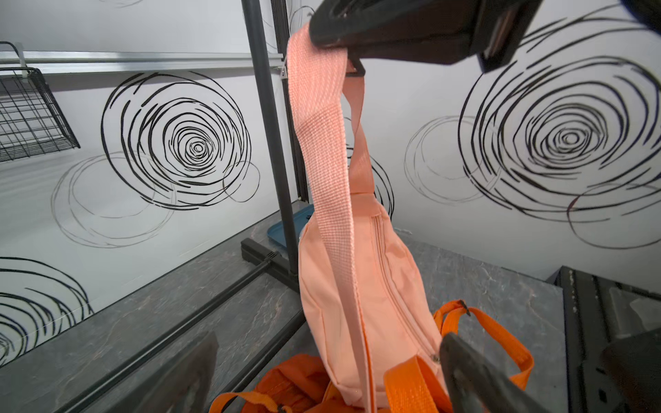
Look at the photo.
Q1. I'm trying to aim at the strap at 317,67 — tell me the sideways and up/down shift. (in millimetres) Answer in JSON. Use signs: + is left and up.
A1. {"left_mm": 5, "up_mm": 95}

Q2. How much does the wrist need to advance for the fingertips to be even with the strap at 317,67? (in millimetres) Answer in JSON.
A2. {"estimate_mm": 71}

